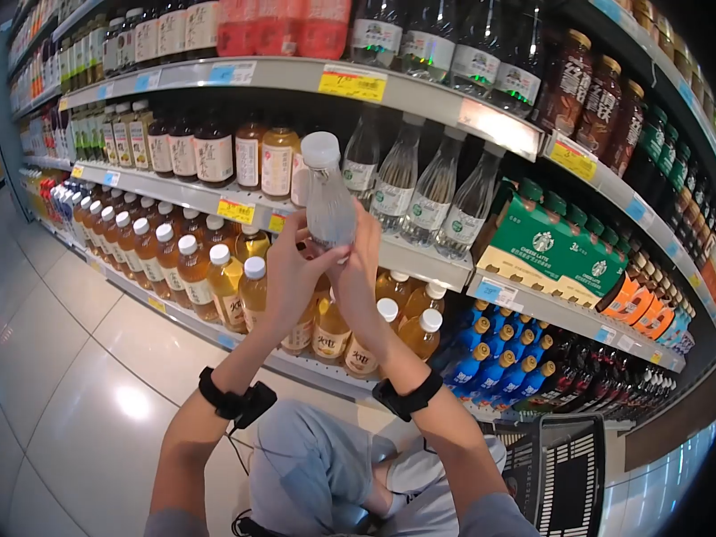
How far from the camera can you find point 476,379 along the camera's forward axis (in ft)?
1.83

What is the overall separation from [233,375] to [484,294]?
1.361 ft

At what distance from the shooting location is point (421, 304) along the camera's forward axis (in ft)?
1.85

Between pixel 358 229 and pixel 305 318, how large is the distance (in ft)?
0.92

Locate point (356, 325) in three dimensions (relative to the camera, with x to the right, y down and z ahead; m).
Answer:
(-0.002, 0.066, 0.317)

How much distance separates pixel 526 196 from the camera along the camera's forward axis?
0.35m

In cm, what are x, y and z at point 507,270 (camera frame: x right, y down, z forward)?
(26.4, 0.3, 43.4)

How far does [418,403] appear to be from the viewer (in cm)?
29.3

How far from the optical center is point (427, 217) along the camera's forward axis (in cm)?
40.5

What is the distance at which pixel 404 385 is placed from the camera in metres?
0.31

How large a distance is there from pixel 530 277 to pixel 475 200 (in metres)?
0.18

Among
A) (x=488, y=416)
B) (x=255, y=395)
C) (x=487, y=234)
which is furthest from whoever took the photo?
(x=488, y=416)

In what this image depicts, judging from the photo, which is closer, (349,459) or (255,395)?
(255,395)

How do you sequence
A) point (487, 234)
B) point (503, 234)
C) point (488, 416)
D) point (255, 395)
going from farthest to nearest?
point (488, 416) > point (487, 234) > point (503, 234) > point (255, 395)

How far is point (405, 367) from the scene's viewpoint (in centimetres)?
31.1

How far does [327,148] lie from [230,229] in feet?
1.44

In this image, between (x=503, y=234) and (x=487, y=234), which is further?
(x=487, y=234)

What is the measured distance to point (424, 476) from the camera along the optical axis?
0.47 meters

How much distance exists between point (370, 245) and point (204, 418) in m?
0.27

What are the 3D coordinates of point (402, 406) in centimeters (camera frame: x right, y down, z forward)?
(6.0, 17.4, 31.7)

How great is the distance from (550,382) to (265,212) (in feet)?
2.45

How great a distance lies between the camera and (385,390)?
0.34 meters

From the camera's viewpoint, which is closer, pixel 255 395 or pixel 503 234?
pixel 255 395
